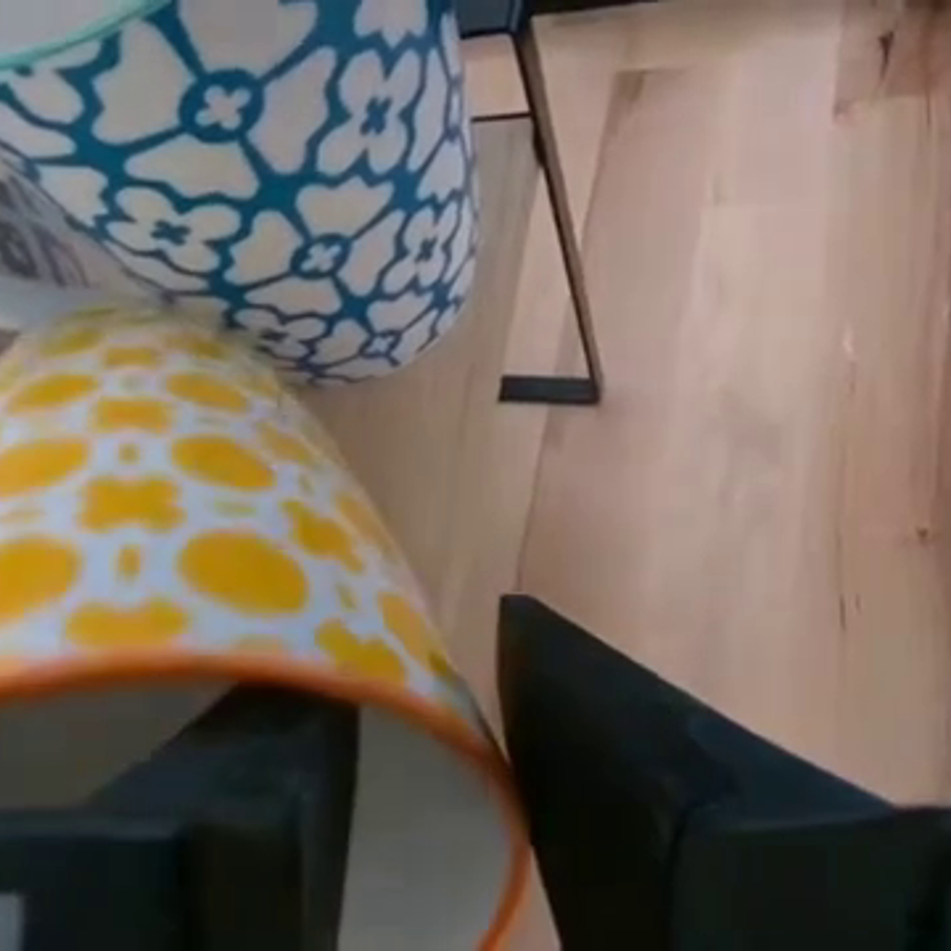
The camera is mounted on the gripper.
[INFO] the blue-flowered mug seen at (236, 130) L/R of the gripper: Left
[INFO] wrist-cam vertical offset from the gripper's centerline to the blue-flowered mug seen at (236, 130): Up by 2.4 inches
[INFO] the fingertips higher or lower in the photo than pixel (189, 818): Higher
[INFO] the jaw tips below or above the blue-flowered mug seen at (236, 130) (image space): Below
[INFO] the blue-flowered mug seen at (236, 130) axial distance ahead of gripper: 1.5 inches
